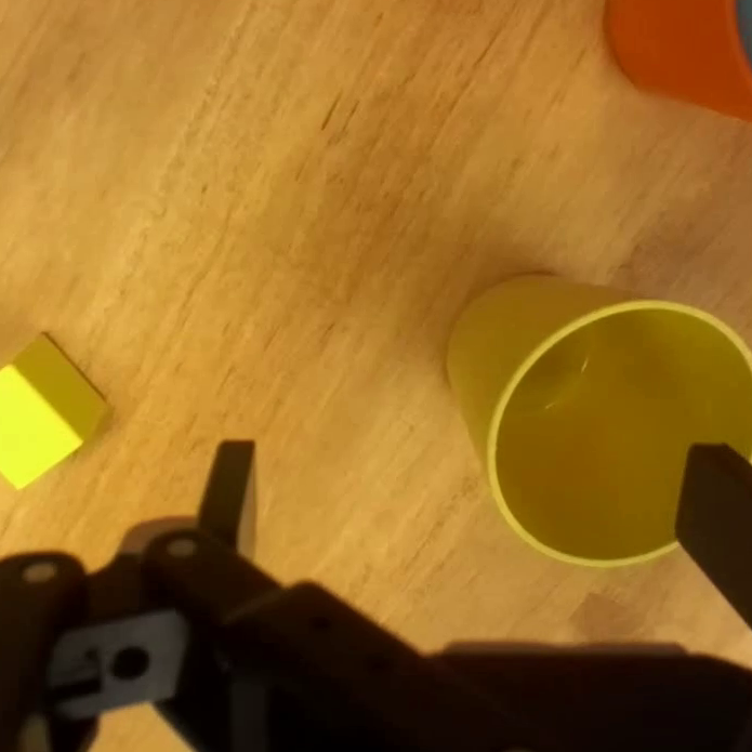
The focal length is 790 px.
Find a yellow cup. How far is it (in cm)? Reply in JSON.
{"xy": [604, 380], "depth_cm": 28.2}
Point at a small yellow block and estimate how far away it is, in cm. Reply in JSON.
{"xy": [27, 418], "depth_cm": 24.9}
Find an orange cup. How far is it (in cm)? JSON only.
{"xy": [672, 20], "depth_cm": 21.0}
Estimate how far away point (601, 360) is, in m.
0.284
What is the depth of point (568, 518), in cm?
23.8
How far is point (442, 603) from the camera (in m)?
0.323
